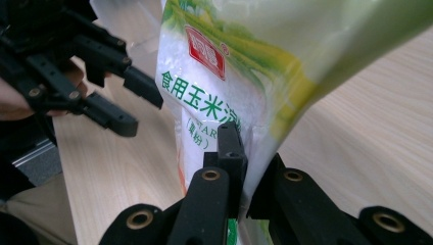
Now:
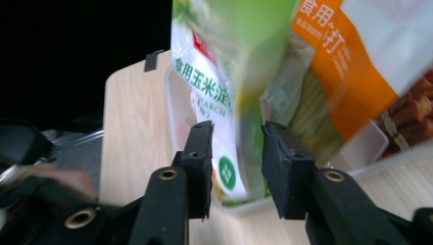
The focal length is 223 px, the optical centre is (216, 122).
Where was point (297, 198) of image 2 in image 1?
on the gripper
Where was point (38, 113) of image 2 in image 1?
out of view
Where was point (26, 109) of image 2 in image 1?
out of view
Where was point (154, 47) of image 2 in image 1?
hidden
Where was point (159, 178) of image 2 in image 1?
on the gripper
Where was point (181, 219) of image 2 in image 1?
on the gripper
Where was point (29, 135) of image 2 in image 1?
out of view
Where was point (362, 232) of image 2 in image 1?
on the gripper
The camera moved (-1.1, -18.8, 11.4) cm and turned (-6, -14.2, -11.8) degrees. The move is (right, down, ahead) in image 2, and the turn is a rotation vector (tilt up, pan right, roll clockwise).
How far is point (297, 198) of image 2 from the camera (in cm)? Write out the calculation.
Match in image 1: it moves with the camera, so can't triangulate
Depth by eye ≈ 7.5 cm
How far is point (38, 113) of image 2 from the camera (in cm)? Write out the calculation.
Match in image 1: out of view, so can't triangulate
Depth by eye ≈ 100.4 cm
